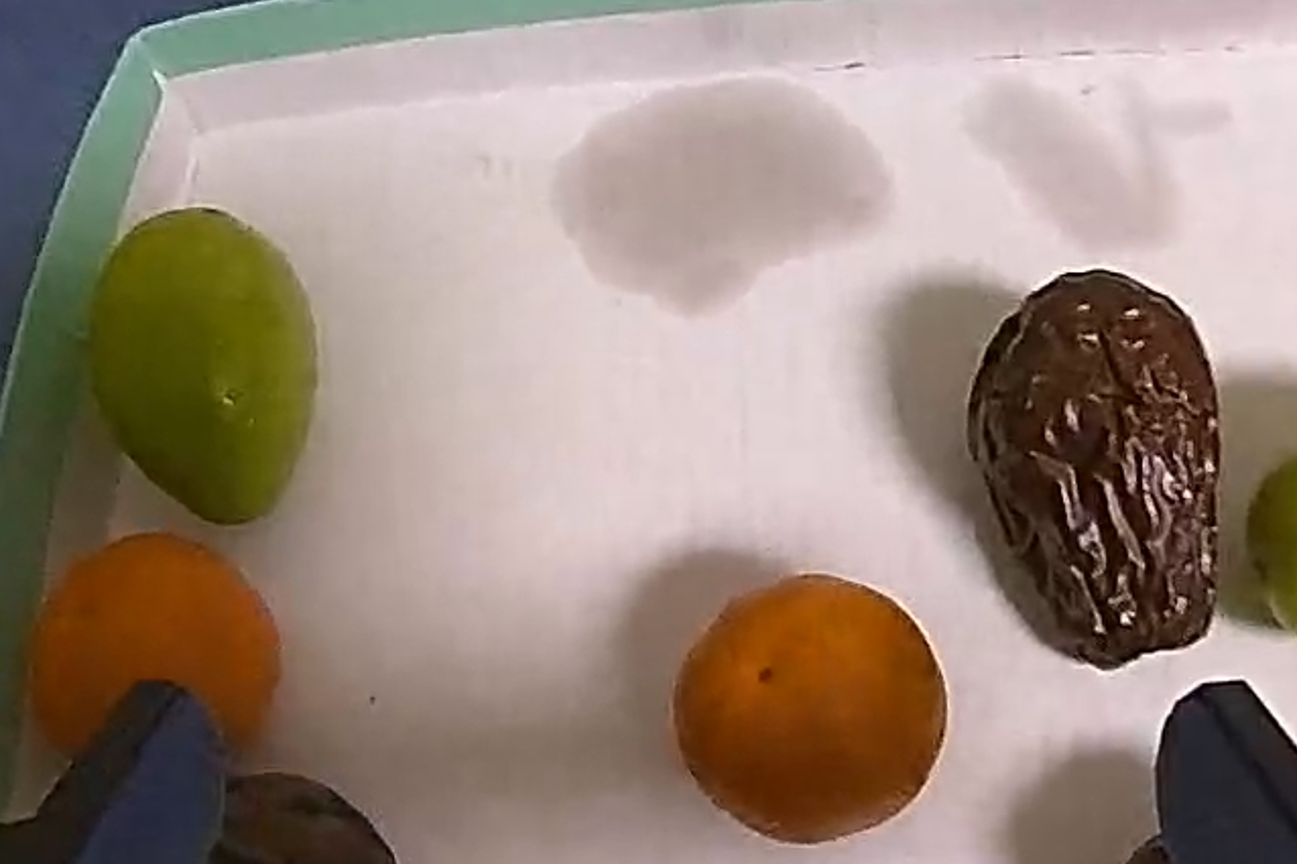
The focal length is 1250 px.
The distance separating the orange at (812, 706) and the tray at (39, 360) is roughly 14.0 centimeters.
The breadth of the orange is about 3.6 centimeters.
